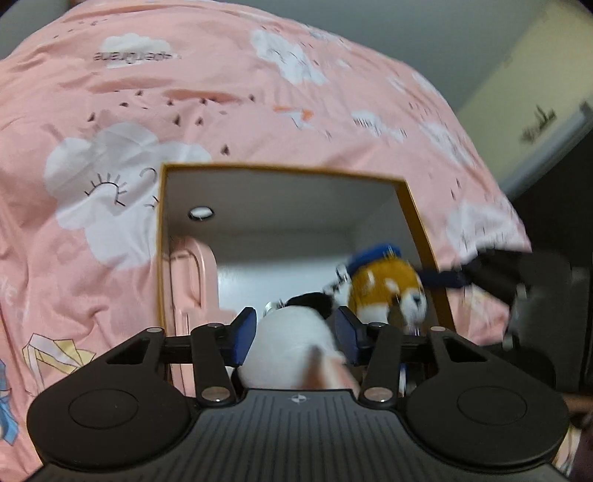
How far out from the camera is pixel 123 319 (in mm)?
214

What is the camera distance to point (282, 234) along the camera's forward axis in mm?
314

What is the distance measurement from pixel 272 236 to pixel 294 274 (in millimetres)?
49

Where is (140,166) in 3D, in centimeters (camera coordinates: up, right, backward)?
(9.3, -18.3, -27.8)

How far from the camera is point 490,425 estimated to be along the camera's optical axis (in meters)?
0.040

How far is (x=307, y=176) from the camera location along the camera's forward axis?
0.736 feet

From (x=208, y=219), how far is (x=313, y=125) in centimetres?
24.8

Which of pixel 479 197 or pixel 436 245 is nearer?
pixel 436 245

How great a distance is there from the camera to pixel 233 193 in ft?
0.733

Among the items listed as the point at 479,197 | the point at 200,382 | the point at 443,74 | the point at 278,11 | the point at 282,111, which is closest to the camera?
the point at 200,382

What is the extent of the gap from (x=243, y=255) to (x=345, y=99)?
21.40 inches

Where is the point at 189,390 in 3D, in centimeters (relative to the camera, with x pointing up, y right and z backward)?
(-11.6, -8.7, -19.1)

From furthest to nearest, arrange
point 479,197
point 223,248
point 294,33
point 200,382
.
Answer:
point 294,33 > point 479,197 > point 223,248 > point 200,382

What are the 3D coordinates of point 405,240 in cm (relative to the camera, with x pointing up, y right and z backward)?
(0.6, 10.8, -26.2)

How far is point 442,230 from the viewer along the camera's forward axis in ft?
1.272

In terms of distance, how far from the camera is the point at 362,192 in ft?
0.868

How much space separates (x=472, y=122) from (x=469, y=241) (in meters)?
2.286

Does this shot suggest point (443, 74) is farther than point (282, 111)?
Yes

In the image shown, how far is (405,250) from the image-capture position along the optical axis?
263 mm

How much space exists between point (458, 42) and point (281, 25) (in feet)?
6.052

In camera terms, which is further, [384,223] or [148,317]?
[384,223]

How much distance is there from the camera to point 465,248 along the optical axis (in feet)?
1.419

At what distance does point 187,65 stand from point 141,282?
402 millimetres
